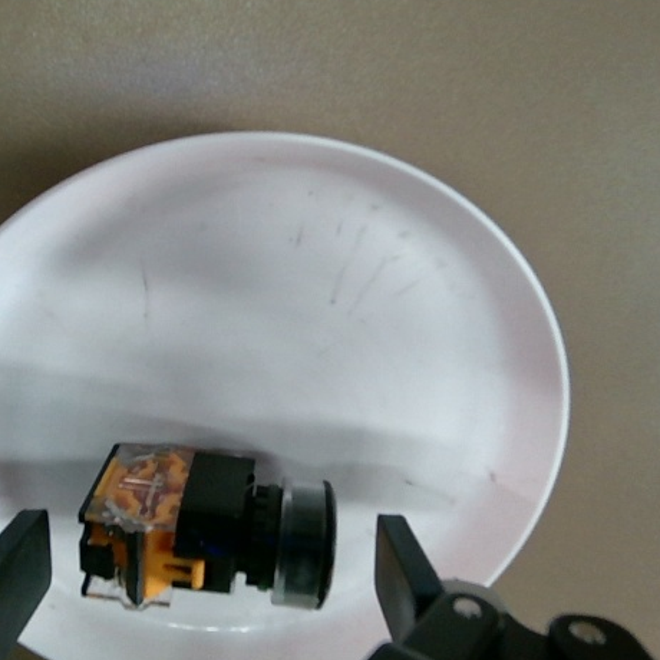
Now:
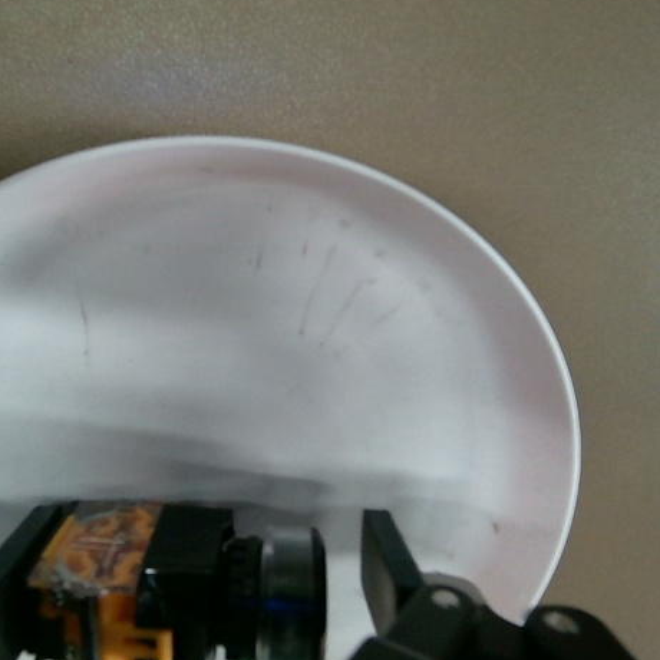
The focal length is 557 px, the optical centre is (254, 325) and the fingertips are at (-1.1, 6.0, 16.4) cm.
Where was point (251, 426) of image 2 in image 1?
[283, 385]
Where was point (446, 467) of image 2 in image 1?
[451, 422]
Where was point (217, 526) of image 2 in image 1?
[243, 474]
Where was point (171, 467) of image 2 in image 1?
[206, 419]
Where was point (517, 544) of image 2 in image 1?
[509, 491]
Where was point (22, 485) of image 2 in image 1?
[83, 432]
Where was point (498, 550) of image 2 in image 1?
[493, 496]
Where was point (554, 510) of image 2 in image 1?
[543, 463]
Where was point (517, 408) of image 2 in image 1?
[515, 372]
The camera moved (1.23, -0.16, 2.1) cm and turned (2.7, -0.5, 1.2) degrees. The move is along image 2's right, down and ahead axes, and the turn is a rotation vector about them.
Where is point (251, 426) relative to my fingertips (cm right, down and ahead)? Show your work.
In image 1: (283, 385)
Lens distortion: small
Without the rotation = (283, 385) rotated by (-2.7, 0.5, -1.2) degrees = (290, 411)
Disparity in x = 290 - 251 = 39 px
Pixels from centre = 290 - 254 = 36 px
Depth = (focal length × move right - pixels from centre × move ahead) / disparity = (557 × 1.23 - 36 × 2.1) / 39 = (685.11 - 75.6) / 39 = 609.51 / 39 = 15.6 cm
Right of the camera = (x - centre x) × depth / focal length = (251 - 254) × 15.6 / 557 = -0.1 cm
Down from the camera = (y - centre y) × depth / focal length = (426 - 325) × 15.6 / 557 = 2.8 cm
From the fingertips = (right, down, depth) - fingertips = (-0.1, 2.8, 15.6) - (-1.1, 6.0, 16.4) = (1.0, -3.2, -0.8) cm
Between the fingers? no
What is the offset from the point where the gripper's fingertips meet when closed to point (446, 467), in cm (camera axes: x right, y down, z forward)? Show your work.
In image 1: (451, 422)
Lens distortion: small
Without the rotation = (451, 422) rotated by (-2.7, 0.5, -1.2) degrees = (461, 445)
Disparity in y = 445 - 467 = -22 px
Pixels from centre = 445 - 325 = 120 px
Depth = (focal length × move down - pixels from centre × move ahead) / disparity = (557 × (-0.16) - 120 × 2.1) / (-22) = (-89.12 - 252) / (-22) = -341.12 / (-22) = 15.5 cm
Right of the camera = (x - centre x) × depth / focal length = (446 - 254) × 15.5 / 557 = 5.3 cm
Down from the camera = (y - centre y) × depth / focal length = (467 - 325) × 15.5 / 557 = 4.0 cm
From the fingertips = (right, down, depth) - fingertips = (5.3, 4.0, 15.5) - (-1.1, 6.0, 16.4) = (6.4, -2.0, -0.9) cm
Between the fingers? no
